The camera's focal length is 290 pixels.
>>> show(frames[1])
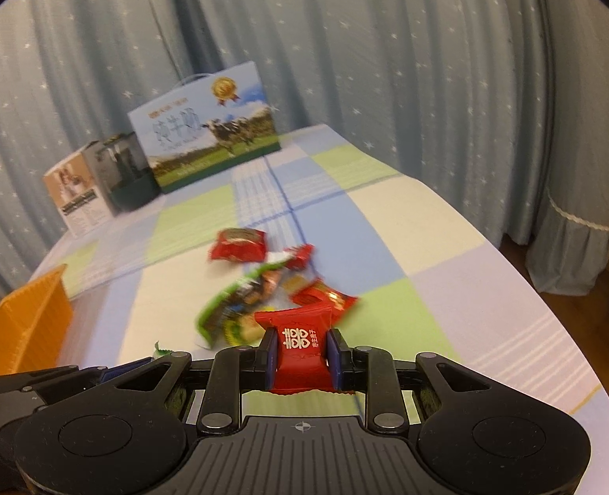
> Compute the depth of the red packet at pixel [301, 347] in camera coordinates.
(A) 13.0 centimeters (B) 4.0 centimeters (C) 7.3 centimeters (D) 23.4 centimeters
A
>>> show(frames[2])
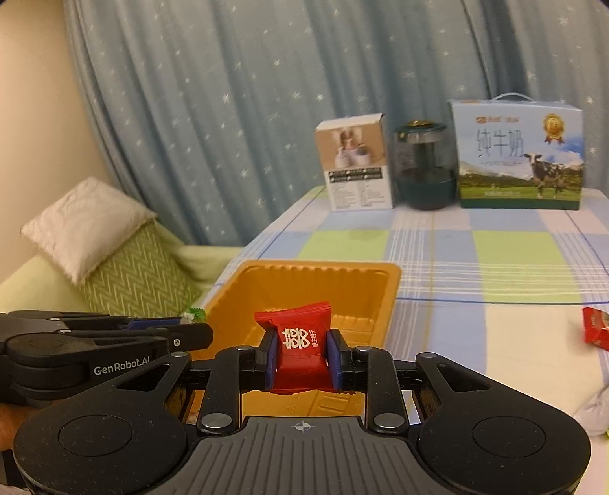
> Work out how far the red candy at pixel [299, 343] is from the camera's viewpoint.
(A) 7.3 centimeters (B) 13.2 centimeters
B
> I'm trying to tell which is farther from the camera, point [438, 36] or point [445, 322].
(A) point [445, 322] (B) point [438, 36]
B
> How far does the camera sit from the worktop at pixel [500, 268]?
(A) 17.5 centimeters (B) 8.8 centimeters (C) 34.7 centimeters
C
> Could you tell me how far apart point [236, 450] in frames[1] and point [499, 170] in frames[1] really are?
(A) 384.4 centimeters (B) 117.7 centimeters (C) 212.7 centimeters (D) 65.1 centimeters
B
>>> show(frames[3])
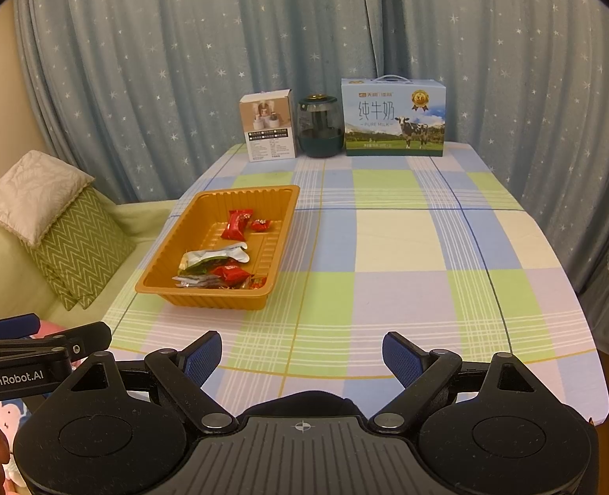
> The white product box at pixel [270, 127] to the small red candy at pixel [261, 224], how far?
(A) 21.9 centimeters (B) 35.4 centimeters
B
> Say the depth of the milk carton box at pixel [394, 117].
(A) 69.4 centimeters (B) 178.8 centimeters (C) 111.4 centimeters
A
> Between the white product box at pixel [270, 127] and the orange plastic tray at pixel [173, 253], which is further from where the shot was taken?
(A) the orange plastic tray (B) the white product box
B
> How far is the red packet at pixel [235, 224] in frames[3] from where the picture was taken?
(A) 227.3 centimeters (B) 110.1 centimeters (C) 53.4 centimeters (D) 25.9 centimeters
C
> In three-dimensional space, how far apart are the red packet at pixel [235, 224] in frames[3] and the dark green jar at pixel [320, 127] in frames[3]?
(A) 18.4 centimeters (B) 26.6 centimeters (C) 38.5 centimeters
C
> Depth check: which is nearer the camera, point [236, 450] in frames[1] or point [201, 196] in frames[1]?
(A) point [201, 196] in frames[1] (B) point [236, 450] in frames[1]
B
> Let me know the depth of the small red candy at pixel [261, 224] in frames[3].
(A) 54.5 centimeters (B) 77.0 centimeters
A
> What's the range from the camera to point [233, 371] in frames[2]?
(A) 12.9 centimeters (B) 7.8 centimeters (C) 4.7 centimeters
B
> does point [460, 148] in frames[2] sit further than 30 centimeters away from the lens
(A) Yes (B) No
A
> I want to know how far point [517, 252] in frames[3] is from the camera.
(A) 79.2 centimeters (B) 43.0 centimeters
B
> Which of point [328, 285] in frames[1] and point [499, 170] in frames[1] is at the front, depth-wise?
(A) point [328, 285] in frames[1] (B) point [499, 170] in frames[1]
A
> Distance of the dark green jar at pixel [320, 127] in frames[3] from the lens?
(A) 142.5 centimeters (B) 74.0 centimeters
B
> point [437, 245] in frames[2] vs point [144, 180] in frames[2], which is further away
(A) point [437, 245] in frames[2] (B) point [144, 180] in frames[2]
B
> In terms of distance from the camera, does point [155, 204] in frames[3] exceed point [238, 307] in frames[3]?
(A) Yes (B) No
A
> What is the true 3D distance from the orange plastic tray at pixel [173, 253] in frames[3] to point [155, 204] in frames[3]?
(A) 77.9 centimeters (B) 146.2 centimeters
A
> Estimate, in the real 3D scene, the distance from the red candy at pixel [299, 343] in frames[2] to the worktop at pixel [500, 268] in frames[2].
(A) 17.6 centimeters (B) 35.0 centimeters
B
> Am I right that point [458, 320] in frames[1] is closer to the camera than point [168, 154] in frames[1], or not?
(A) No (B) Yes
B
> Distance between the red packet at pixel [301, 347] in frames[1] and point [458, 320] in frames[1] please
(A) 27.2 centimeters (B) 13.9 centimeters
B
